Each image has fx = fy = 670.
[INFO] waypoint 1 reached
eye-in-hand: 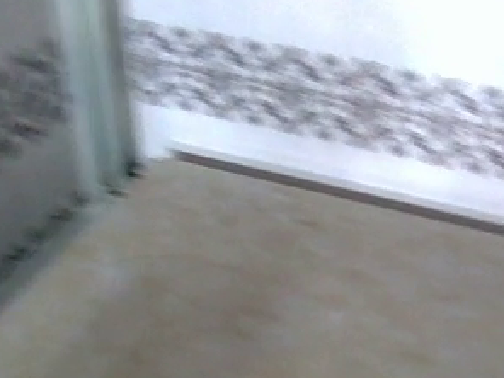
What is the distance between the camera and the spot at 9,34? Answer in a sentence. In this image, the depth of the spot at 9,34 is roughly 49 centimetres.
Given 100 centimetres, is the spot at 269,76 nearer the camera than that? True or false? True
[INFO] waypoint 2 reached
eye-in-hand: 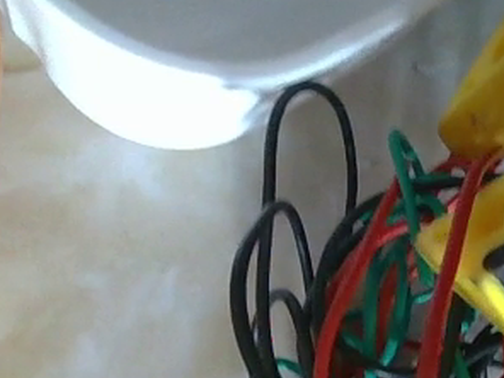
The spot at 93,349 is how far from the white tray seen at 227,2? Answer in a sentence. A straight line from the white tray seen at 227,2 to the spot at 93,349 would be 12 centimetres long.
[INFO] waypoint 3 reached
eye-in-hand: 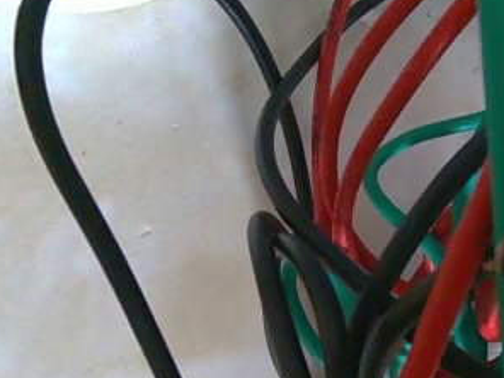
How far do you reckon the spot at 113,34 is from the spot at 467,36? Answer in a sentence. The distance separating the spot at 113,34 and the spot at 467,36 is roughly 8 centimetres.
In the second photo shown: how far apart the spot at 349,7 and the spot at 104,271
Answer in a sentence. The spot at 349,7 and the spot at 104,271 are 13 centimetres apart.
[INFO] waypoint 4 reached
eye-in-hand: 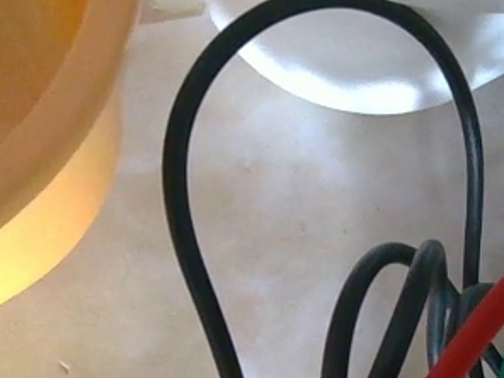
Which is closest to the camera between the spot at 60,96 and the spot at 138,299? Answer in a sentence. Between the spot at 60,96 and the spot at 138,299, the one that comes first in depth is the spot at 60,96.
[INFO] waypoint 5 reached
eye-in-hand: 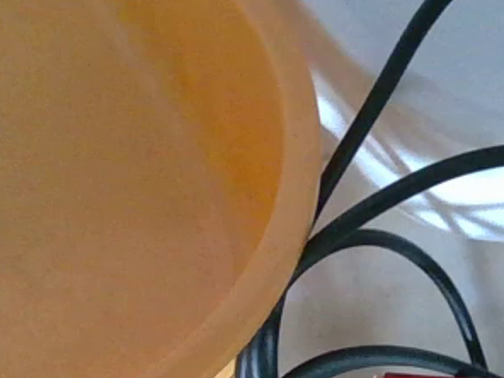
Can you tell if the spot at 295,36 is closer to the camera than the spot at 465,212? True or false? True
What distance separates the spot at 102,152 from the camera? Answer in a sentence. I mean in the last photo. Looking through the camera, the spot at 102,152 is about 18 centimetres away.
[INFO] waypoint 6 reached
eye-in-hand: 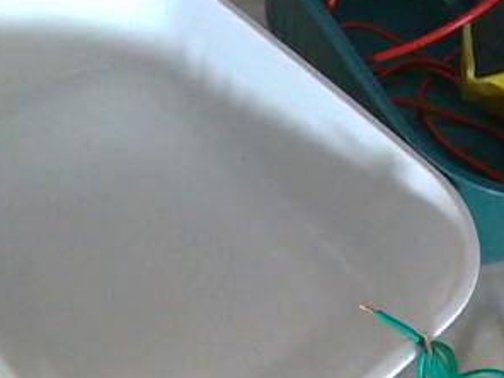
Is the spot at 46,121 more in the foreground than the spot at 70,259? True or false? False
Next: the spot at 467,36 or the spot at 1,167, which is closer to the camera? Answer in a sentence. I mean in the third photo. Of the spot at 1,167 and the spot at 467,36, the one nearer the lens is the spot at 1,167.
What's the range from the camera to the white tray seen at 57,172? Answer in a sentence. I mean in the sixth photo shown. The distance from the camera to the white tray seen at 57,172 is 31 centimetres.
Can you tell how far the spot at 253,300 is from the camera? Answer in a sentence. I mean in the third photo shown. The camera sees the spot at 253,300 at a depth of 13 centimetres.
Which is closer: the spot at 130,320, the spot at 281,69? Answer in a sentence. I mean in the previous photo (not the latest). Looking at the spot at 130,320 and the spot at 281,69, the camera sits closer to the spot at 281,69.
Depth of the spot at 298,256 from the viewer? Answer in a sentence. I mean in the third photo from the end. The spot at 298,256 is at a depth of 15 centimetres.
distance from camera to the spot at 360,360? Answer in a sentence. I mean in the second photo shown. The photo places the spot at 360,360 at a depth of 16 centimetres.
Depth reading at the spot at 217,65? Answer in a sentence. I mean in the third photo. In camera coordinates, the spot at 217,65 has a depth of 15 centimetres.
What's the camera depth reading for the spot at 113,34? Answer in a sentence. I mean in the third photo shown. The camera is separated from the spot at 113,34 by 15 centimetres.
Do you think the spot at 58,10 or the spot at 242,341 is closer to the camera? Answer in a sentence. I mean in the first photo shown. Looking at the spot at 58,10 and the spot at 242,341, the camera sits closer to the spot at 242,341.
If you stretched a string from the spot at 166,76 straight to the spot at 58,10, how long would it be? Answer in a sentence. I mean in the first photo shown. Between the spot at 166,76 and the spot at 58,10, the distance is 9 centimetres.
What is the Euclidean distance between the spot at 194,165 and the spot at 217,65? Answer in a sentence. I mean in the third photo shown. The direct distance between the spot at 194,165 and the spot at 217,65 works out to 2 centimetres.
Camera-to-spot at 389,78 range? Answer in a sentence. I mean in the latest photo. Judging by eye, the spot at 389,78 is 39 centimetres from the camera.
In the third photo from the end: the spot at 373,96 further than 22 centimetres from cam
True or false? False
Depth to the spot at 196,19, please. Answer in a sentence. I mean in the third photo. From where the picture was taken, the spot at 196,19 is about 15 centimetres away.
